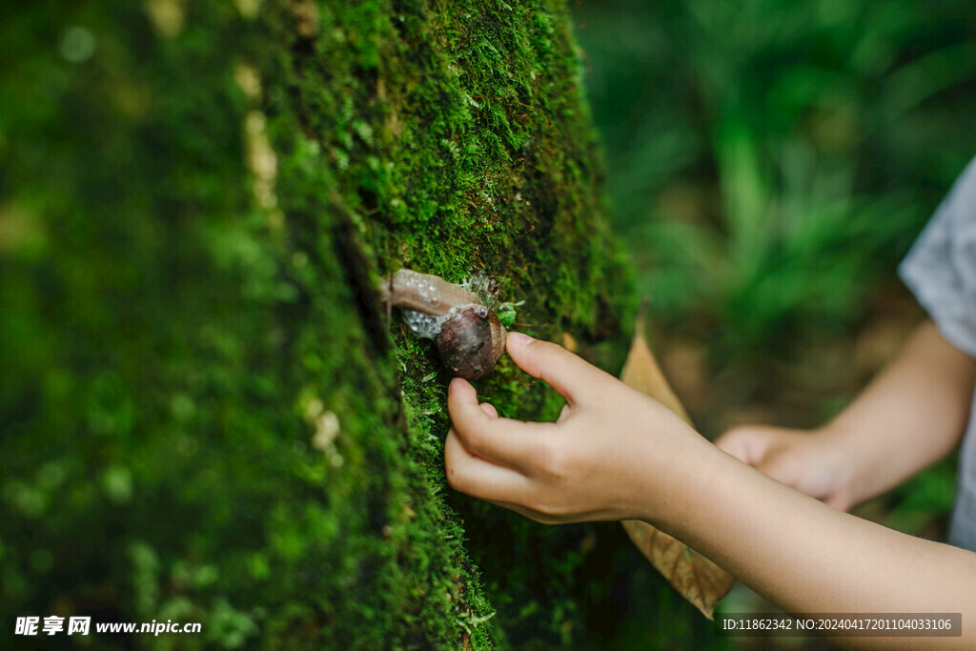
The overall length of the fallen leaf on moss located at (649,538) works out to 13.0 centimetres.
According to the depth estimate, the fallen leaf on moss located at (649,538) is 27.1 centimetres from the camera.
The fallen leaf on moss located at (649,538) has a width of 5.1 centimetres.
